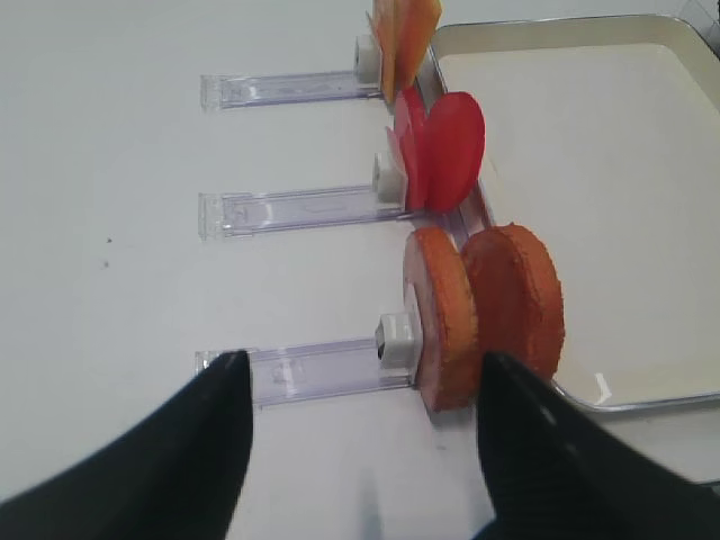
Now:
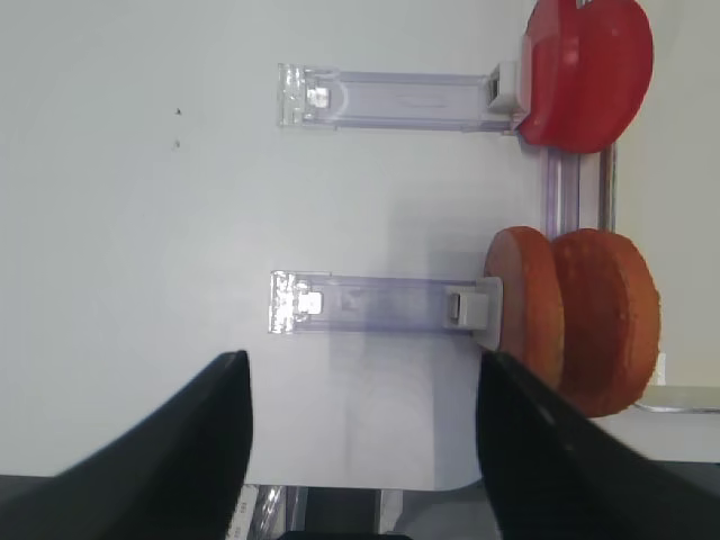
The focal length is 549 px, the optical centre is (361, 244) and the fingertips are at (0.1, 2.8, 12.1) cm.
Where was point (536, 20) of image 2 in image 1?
[397, 125]
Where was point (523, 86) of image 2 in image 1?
[397, 160]
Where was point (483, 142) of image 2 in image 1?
[383, 229]
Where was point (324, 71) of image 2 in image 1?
[239, 196]
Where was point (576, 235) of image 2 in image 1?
[473, 239]
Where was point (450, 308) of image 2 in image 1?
[377, 343]
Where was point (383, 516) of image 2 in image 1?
out of view
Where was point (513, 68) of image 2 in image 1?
[387, 153]
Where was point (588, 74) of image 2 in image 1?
[439, 142]
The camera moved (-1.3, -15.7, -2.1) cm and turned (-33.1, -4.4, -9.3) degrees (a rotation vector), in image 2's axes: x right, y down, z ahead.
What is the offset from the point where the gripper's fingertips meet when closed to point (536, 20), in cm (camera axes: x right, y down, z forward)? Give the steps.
In image 1: (397, 125)
Lens distortion: small
Without the rotation = (397, 125) rotated by (33.1, 4.4, 9.3) degrees = (523, -297)
Parallax in y = -297 - 20 = -317 px
Pixels from centre = -297 - 244 = -541 px
Depth = (focal length × move down - pixels from centre × move ahead) / parallax = (549 × (-15.7) - (-541) × (-2.1)) / (-317) = (-8619.3 - 1136.1) / (-317) = -9755.4 / (-317) = 30.8 cm
Right of the camera ≈ 9.7 cm
Down from the camera ≈ -12.4 cm
From the fingertips = (right, down, depth) - fingertips = (9.7, -12.4, 30.8) - (0.1, 2.8, 12.1) = (9.6, -15.2, 18.7) cm
Between the fingers? no
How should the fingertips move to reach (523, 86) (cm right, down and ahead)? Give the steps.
In image 1: (397, 160)
Lens distortion: small
Without the rotation = (397, 160) rotated by (33.1, 4.4, 9.3) degrees = (509, -234)
Parallax in y = -234 - 86 = -320 px
Pixels from centre = -234 - 244 = -478 px
Depth = (focal length × move down - pixels from centre × move ahead) / parallax = (549 × (-15.7) - (-478) × (-2.1)) / (-320) = (-8619.3 - 1003.8) / (-320) = -9623.1 / (-320) = 30.1 cm
Right of the camera = (x - centre x) × depth / focal length = (523 - 361) × 30.1 / 549 = 8.9 cm
Down from the camera = (y - centre y) × depth / focal length = (86 - 244) × 30.1 / 549 = -8.7 cm
From the fingertips = (right, down, depth) - fingertips = (8.9, -8.7, 30.1) - (0.1, 2.8, 12.1) = (8.8, -11.5, 18.0) cm
Between the fingers? no
